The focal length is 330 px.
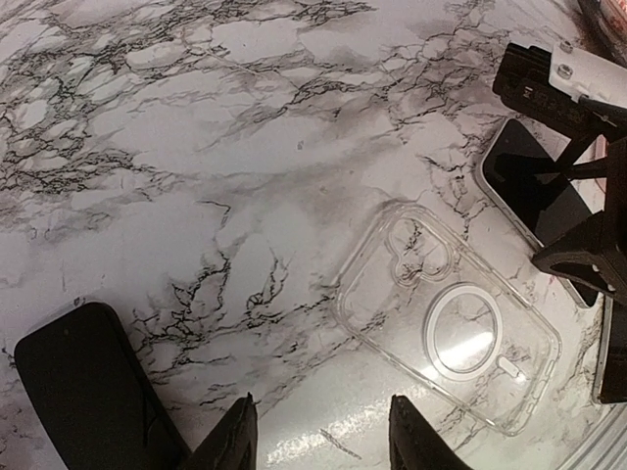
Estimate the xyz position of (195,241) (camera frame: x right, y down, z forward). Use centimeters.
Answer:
(-6.1, 0.0, 15.5)

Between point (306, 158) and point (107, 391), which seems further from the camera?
point (306, 158)

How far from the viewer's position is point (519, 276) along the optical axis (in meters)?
0.186

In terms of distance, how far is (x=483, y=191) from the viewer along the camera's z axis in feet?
0.632

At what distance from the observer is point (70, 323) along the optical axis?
12.4cm

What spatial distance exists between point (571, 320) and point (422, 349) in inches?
5.19

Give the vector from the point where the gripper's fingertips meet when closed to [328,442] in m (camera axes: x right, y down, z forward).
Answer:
(0.004, 0.048, 0.053)

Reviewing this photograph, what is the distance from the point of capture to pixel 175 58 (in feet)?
0.565

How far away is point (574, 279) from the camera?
6.53 inches

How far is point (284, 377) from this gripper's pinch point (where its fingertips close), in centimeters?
6.0

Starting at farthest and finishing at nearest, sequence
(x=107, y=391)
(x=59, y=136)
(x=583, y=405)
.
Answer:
(x=583, y=405), (x=59, y=136), (x=107, y=391)

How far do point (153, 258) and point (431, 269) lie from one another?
14.6 centimetres

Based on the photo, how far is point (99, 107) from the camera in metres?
0.157

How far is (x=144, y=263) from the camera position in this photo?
14.7cm

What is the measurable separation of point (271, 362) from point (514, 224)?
17.3 centimetres

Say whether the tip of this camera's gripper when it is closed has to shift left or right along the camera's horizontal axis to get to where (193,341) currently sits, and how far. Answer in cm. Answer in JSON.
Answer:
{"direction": "left", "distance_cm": 6.1}

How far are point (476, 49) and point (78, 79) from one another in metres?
0.301

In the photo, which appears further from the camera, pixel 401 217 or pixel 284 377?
pixel 401 217

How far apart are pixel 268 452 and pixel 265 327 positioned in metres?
0.065

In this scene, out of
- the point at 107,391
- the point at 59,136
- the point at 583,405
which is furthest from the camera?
the point at 583,405

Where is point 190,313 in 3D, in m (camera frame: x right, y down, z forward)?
(-0.062, 0.034, 0.147)

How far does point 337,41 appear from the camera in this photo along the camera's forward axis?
196 mm

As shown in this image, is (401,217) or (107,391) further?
(401,217)

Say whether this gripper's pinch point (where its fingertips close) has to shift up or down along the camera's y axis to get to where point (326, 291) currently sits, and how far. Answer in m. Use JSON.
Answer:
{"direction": "up", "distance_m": 0.029}

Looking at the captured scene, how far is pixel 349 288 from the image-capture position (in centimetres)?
16.4

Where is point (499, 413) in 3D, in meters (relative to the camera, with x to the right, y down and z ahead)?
(0.111, 0.106, 0.165)

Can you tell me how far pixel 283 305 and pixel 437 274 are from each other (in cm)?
8.5
